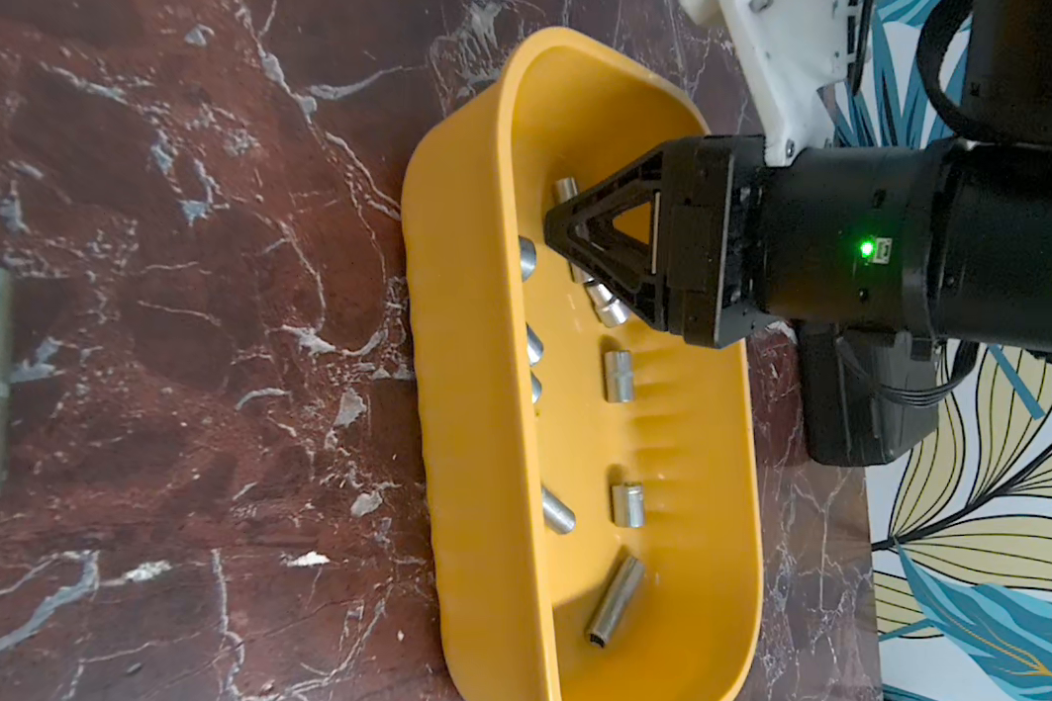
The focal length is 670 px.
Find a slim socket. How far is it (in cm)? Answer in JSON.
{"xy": [628, 575], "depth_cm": 33.0}
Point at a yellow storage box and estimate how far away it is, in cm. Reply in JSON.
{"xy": [576, 110], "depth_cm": 26.8}
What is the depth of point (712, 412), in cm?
31.6
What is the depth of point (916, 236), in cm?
20.1
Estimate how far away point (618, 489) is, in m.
0.33
